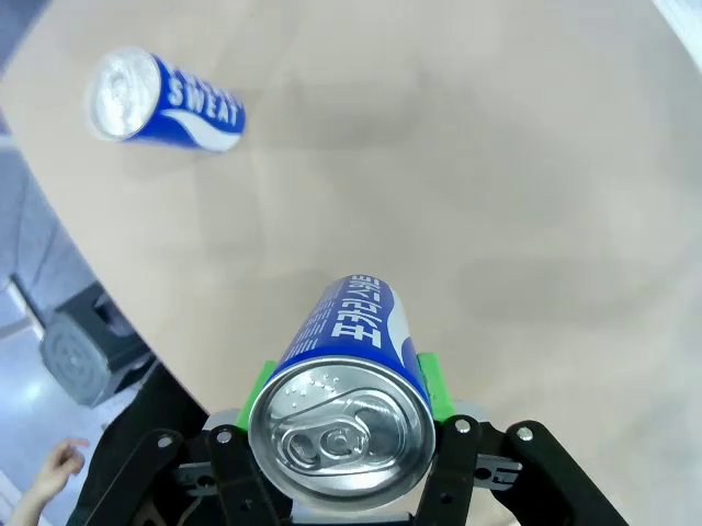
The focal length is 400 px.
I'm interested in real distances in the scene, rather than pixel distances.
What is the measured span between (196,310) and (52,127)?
25.7cm

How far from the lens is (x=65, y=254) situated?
1295 mm

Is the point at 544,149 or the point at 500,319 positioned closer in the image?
the point at 544,149

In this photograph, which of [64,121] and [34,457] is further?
[34,457]

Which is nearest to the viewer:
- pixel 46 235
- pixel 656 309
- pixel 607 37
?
pixel 607 37

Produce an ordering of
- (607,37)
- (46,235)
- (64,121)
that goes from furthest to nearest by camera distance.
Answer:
1. (46,235)
2. (64,121)
3. (607,37)

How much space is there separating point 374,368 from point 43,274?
178.5cm

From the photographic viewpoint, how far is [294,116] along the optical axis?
0.293 metres

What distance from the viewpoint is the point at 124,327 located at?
1.307 m

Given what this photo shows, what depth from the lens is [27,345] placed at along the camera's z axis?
1427 mm

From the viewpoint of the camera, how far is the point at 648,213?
27.6 cm

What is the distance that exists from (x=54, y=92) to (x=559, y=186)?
19.51 inches

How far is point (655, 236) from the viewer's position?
27.9 centimetres

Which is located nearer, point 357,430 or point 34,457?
point 357,430

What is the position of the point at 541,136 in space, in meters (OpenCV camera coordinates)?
(0.150, -0.105, 0.275)

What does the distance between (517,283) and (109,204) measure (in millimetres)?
369

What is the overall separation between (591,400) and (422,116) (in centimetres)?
30.0

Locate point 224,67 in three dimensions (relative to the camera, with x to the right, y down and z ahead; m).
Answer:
(-0.104, -0.168, 0.289)

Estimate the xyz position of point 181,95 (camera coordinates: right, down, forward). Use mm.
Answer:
(-93, -97, 192)

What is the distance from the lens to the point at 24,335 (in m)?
1.414

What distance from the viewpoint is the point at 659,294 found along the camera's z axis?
289 millimetres

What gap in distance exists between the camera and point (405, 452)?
0.334ft

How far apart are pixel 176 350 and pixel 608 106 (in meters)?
0.442
